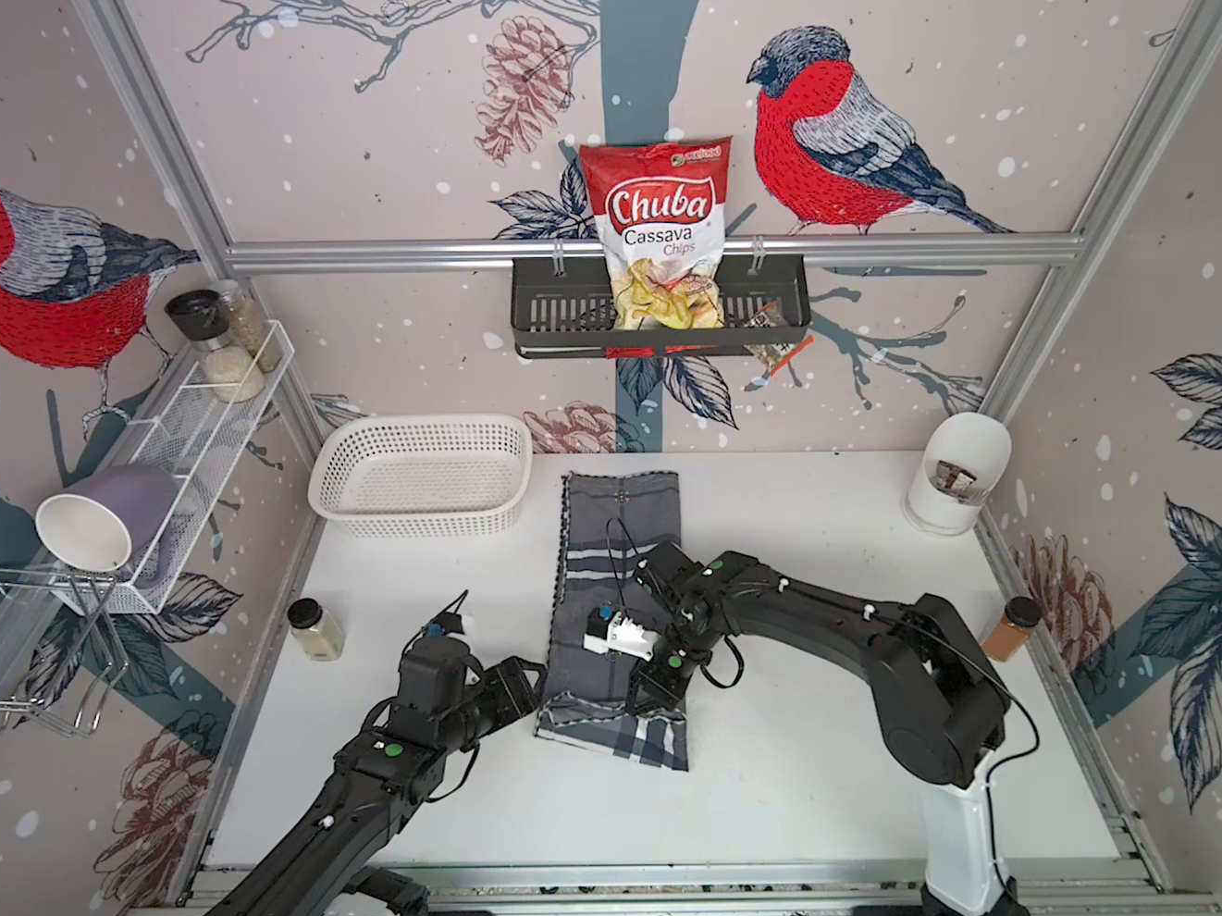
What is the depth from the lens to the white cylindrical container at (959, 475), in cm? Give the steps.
Edges: (934, 534), (984, 416)
Real size ≈ 20.1 cm
Apparent size = √((984 - 934)² + (534 - 416)²) = 128 px
Focal length ≈ 670 px
Distance from the camera = focal length × real size / apparent size = 670 × 20.1 / 128 = 105.2 cm
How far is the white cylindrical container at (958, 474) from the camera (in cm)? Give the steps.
Edges: (922, 459), (994, 489)
Real size ≈ 11.7 cm
Apparent size = √((994 - 922)² + (489 - 459)²) = 78 px
Distance from the camera = focal length × real size / apparent size = 670 × 11.7 / 78 = 100.5 cm
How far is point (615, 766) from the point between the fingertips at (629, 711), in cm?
7.5
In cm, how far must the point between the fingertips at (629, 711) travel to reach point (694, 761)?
11.1
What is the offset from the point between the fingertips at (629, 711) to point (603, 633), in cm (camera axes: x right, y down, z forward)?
-3.3, -11.1, -5.2
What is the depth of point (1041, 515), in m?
1.101
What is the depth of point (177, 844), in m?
0.860
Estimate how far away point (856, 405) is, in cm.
121.8
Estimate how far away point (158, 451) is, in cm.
78.4
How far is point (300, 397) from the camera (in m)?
1.144
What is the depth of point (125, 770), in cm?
78.3
